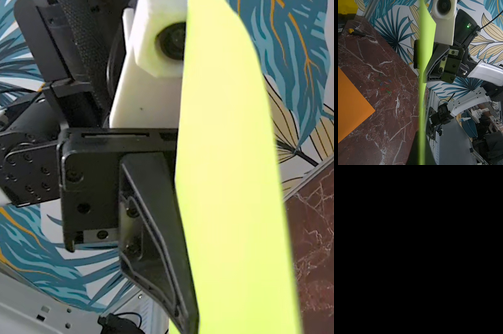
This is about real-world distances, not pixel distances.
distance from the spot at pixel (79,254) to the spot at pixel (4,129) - 55.5 cm
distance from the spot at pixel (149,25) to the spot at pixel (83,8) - 9.6 cm
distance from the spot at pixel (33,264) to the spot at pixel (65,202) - 68.5 cm
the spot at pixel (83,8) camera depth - 24.8 cm
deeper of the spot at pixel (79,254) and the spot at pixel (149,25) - the spot at pixel (79,254)
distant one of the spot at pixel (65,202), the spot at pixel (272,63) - the spot at pixel (272,63)
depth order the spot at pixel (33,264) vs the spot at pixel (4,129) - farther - the spot at pixel (33,264)
